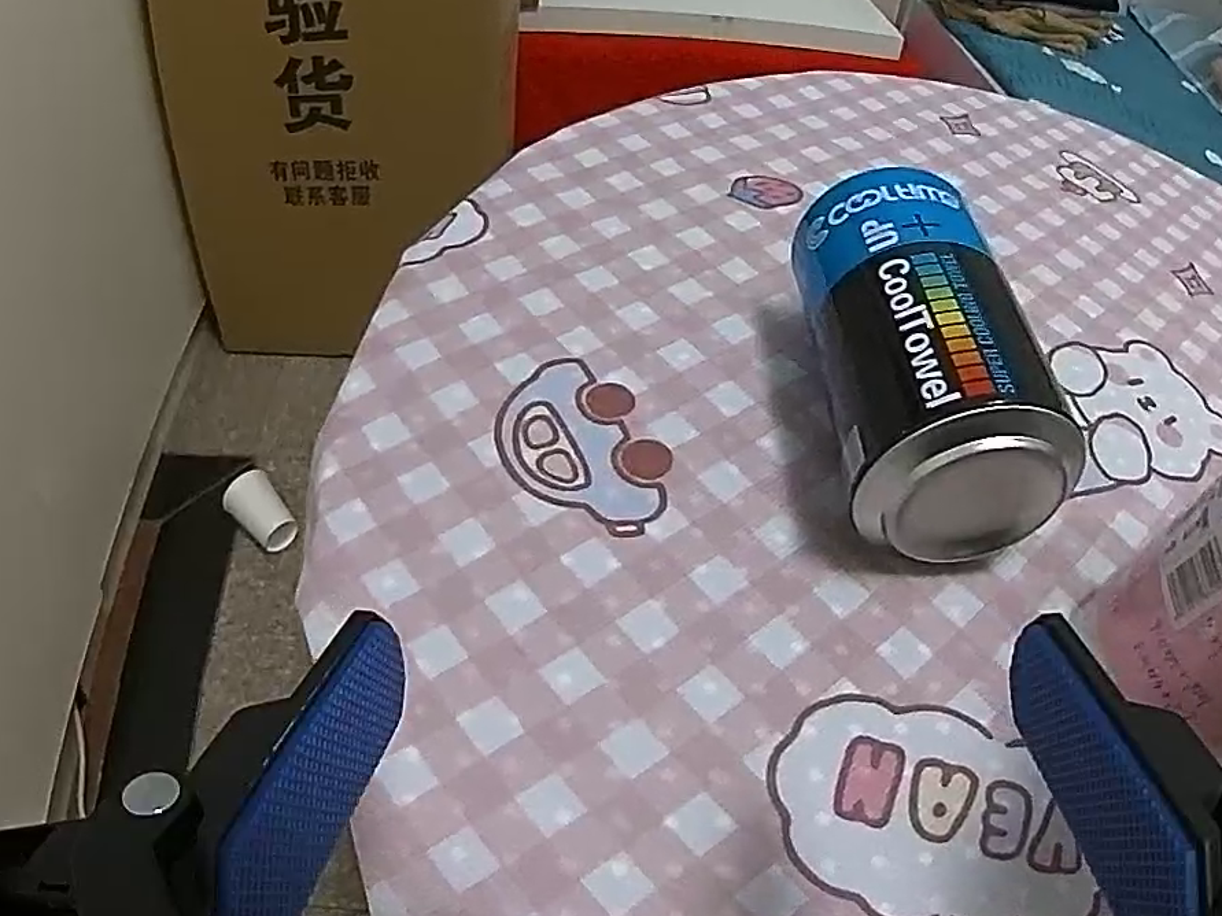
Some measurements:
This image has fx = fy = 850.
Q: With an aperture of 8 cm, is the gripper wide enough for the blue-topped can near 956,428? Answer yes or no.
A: Yes.
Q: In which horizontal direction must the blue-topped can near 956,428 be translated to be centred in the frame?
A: left
